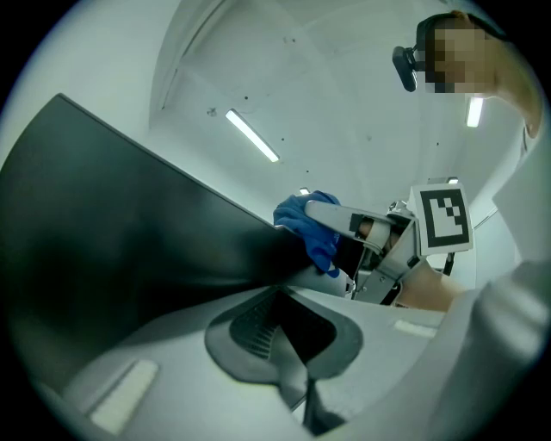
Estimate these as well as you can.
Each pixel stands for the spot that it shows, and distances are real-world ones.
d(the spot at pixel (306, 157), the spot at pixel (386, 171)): 5.8 feet
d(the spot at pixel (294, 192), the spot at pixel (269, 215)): 3.4 feet
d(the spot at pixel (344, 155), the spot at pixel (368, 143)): 1.8 feet
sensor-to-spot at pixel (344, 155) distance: 7.6 feet
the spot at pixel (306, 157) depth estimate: 8.9 feet
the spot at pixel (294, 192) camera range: 13.1 feet
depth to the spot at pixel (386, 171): 7.2 feet
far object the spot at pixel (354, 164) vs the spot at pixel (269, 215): The spot at pixel (269, 215)
